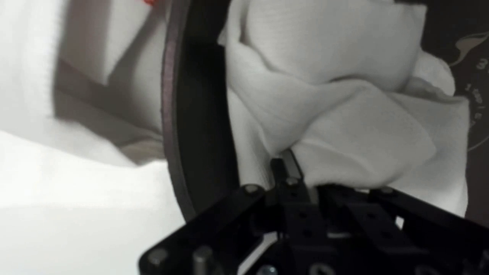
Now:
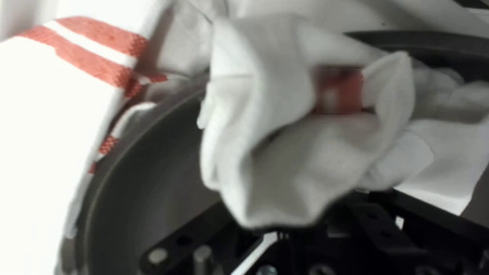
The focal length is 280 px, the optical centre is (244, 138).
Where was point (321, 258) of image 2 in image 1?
on the gripper
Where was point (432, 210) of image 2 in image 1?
on the gripper
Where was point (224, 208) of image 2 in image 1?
on the gripper
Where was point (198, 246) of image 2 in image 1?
on the gripper
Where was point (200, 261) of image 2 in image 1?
on the gripper
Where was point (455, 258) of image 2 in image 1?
on the gripper
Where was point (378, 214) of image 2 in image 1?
on the gripper
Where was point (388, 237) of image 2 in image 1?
on the gripper
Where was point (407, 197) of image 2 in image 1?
on the gripper
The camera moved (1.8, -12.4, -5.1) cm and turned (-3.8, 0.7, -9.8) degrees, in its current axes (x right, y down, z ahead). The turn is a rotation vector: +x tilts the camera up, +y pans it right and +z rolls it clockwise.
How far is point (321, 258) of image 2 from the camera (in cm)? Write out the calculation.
In image 1: it moves with the camera, so can't triangulate
Estimated depth ≈ 7.5 cm
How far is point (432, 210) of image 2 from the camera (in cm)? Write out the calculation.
In image 1: it moves with the camera, so can't triangulate
Estimated depth ≈ 11.0 cm
